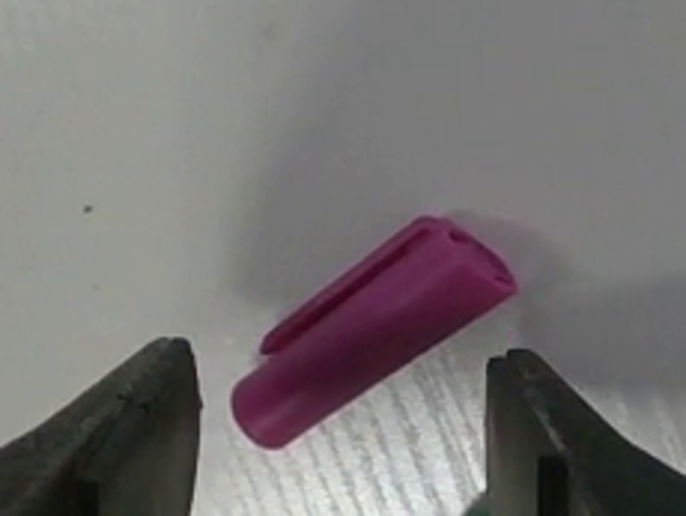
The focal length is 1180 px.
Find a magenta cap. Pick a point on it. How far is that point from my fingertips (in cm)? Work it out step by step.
Where the fingertips would meet: pixel (362, 360), depth ≈ 14.9 cm
Magenta cap: pixel (433, 278), depth ≈ 14.8 cm
Ahead = object depth - fingertip depth = 14.8 - 14.9 = -0.1 cm
Right of the fingertips ≈ 0.9 cm
Down from the fingertips ≈ -1.0 cm
Total distance = √(ahead² + right² + down²) = √((-0.1)² + 0.9² + (-1.0)²) = 1.3 cm
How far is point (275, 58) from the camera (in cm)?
15.1
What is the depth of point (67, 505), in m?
0.096
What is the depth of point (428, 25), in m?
0.145
